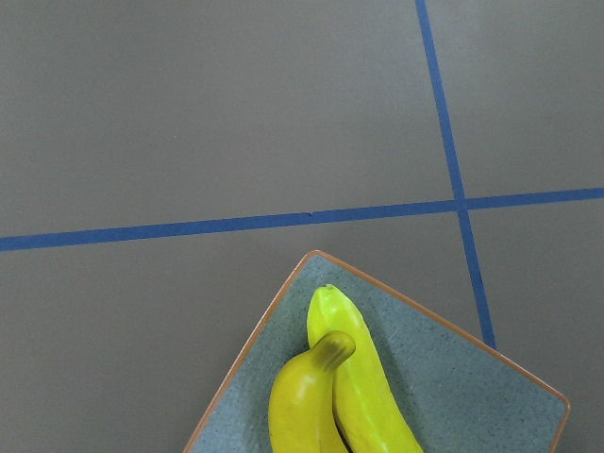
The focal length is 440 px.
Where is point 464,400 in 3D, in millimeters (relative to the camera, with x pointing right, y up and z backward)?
(111, -118, -299)

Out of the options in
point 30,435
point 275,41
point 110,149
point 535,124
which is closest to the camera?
point 30,435

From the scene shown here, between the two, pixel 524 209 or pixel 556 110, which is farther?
pixel 556 110

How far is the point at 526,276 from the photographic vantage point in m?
0.379

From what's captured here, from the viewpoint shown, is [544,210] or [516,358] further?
[544,210]

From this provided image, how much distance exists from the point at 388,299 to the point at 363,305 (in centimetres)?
1.7

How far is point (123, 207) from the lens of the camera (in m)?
0.334

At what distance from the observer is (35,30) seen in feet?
1.151

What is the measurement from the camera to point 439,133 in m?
0.393

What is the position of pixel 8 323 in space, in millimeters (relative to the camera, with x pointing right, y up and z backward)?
(-205, -66, -306)

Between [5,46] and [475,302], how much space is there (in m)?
0.432

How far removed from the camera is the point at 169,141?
1.150 ft

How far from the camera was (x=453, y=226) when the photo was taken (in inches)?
14.84

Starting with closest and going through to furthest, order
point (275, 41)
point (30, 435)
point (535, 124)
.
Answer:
point (30, 435) < point (275, 41) < point (535, 124)

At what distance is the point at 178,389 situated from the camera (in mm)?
315

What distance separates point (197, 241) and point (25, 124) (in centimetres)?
15.9

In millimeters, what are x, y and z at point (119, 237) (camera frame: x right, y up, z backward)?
(-137, -7, -329)

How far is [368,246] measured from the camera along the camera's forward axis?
1.182 feet

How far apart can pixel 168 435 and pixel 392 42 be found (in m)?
0.376

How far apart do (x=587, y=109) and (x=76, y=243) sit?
47.4 centimetres

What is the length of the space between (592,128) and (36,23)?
50.6 cm

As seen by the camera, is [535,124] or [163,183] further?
[535,124]

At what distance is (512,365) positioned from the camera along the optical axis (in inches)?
11.65
